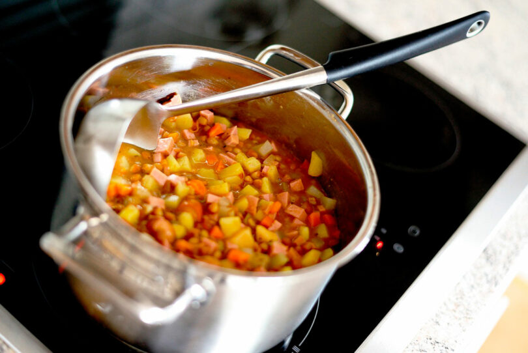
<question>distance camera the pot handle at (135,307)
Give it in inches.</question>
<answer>18.4 inches.</answer>
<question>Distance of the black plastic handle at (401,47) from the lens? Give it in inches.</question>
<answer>24.2 inches.</answer>
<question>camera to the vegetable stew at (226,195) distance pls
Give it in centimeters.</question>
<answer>62.7 centimeters.</answer>
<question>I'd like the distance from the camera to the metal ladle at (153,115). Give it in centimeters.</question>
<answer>61.4 centimeters.</answer>
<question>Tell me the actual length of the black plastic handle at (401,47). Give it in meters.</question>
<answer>0.130 meters.</answer>
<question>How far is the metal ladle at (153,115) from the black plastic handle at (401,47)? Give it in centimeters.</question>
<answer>19.5 centimeters.</answer>
